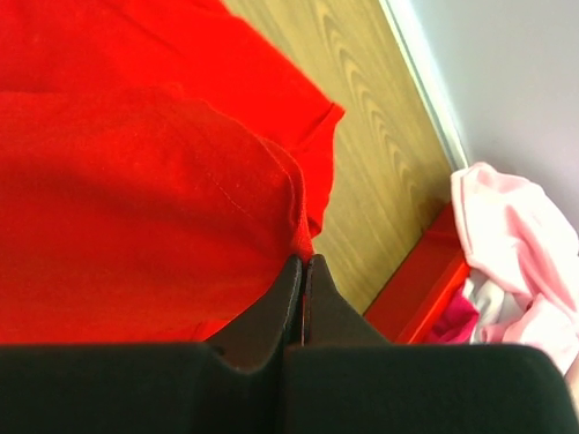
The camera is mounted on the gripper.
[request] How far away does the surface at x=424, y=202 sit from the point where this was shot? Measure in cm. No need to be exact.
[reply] 45
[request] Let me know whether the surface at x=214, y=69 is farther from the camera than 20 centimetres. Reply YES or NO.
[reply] YES.
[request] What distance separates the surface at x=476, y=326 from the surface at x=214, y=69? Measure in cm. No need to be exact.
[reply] 28
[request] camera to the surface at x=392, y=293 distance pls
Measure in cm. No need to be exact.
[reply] 41
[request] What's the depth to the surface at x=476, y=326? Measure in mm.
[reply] 355
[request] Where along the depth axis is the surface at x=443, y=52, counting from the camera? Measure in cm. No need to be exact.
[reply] 41
